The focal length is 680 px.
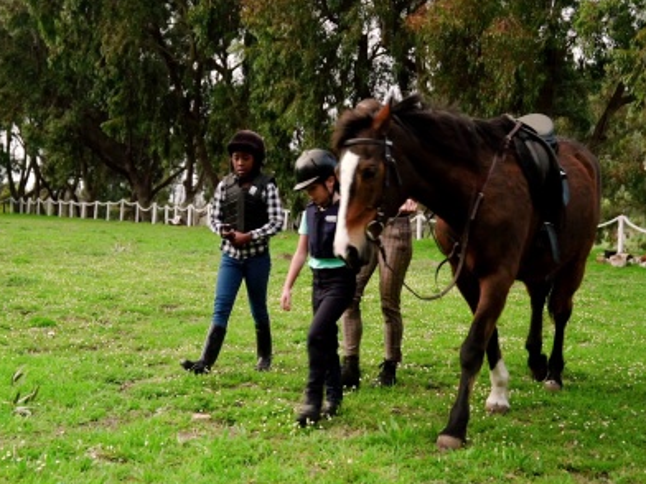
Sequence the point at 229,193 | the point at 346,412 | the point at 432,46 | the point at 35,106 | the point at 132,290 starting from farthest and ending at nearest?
the point at 35,106, the point at 432,46, the point at 132,290, the point at 229,193, the point at 346,412

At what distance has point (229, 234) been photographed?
6.52m

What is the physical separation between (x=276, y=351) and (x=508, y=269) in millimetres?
3630

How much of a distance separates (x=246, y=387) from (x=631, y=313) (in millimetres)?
8347

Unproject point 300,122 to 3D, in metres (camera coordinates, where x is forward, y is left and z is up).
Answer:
(25.13, 0.85, 4.43)

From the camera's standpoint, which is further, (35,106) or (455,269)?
(35,106)

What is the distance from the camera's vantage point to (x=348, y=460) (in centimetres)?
461

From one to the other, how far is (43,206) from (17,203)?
2.48 meters

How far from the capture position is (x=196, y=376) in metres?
6.70

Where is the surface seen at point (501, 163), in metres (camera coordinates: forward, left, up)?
(5.48, -1.41, 0.62)

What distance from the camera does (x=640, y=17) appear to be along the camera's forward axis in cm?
1735

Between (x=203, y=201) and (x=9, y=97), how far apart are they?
47.7 feet

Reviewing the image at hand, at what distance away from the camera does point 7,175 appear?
55402 millimetres

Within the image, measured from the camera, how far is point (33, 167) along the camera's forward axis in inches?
2054

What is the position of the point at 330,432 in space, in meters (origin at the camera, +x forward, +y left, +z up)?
(5.23, -0.05, -1.46)

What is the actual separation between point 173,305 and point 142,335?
246 centimetres

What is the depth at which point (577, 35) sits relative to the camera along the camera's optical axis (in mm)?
18806

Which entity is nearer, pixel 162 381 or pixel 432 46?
pixel 162 381

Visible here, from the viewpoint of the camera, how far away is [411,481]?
4.31 m

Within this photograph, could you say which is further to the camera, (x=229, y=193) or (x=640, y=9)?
(x=640, y=9)

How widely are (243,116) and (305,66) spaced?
9978mm

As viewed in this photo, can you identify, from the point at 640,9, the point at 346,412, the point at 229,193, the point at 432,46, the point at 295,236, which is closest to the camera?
the point at 346,412

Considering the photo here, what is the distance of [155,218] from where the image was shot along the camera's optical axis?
40.8m
